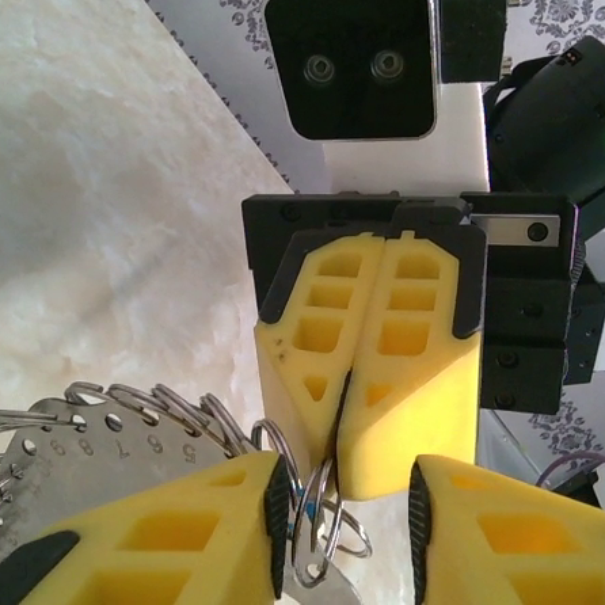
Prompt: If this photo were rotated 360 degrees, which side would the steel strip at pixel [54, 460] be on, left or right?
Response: Left.

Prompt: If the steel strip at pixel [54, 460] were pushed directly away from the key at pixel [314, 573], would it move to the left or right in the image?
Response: Left.

